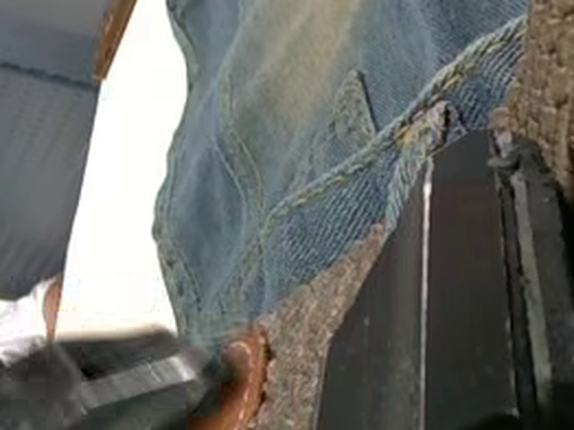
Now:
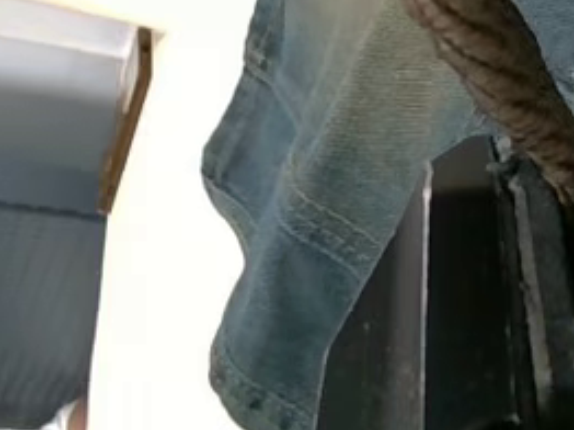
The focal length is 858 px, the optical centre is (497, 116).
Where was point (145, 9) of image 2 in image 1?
out of view
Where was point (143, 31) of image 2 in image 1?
out of view
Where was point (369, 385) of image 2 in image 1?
on the gripper
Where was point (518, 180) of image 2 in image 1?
on the gripper
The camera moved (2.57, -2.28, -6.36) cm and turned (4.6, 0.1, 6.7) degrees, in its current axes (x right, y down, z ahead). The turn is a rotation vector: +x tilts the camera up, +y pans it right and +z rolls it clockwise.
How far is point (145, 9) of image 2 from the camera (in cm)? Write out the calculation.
In image 1: out of view, so can't triangulate
Depth by eye ≈ 69.0 cm
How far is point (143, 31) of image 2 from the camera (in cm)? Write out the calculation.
In image 1: out of view, so can't triangulate
Depth by eye ≈ 81.0 cm
